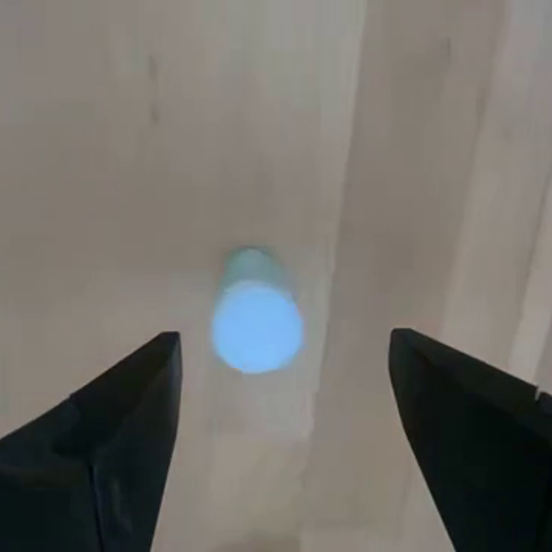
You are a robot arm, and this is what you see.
Euclidean distance to the small pale green medicine bottle at pixel x=255, y=325 from fingertips = 3 cm
